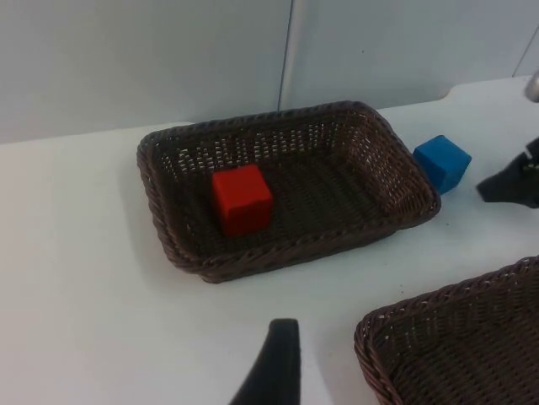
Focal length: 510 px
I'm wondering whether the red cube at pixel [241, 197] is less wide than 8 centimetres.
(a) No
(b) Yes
b

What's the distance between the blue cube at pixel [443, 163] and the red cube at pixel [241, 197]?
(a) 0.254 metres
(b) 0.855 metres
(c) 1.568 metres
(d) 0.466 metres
a

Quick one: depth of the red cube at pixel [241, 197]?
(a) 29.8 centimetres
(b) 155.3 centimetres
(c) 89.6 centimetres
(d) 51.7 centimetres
d

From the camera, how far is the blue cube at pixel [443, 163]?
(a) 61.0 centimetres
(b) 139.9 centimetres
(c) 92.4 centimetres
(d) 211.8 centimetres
a

